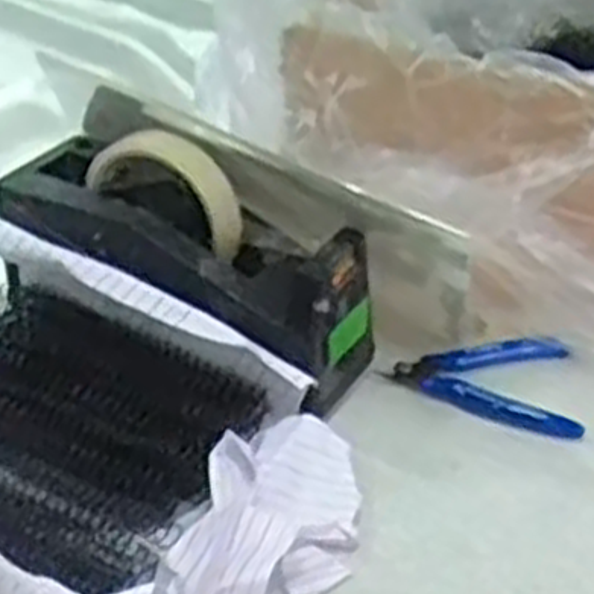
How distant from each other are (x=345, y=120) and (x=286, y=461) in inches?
7.28

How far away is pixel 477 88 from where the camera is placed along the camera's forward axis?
592mm

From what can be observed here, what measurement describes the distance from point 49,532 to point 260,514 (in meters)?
0.094

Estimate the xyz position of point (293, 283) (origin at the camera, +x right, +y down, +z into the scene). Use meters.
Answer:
(-0.001, -0.007, 0.595)

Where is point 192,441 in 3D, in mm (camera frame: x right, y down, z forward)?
(-51, 71, 563)

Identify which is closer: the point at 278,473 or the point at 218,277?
the point at 278,473

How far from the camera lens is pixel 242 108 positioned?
0.702 m

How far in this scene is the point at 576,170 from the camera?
0.577m

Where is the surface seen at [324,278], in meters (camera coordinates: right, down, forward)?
(0.014, -0.009, 0.592)

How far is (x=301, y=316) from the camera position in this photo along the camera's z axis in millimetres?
595

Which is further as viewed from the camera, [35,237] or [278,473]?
[35,237]

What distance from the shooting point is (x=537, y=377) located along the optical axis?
2.106 feet

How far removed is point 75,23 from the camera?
1043 millimetres

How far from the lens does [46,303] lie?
651 mm

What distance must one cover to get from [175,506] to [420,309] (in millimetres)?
210

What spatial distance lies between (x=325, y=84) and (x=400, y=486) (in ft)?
0.719

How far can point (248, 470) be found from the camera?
0.527 metres

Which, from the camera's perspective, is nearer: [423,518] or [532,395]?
[423,518]

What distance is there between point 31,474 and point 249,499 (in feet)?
0.356

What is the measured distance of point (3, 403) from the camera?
594 millimetres

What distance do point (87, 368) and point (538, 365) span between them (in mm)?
252
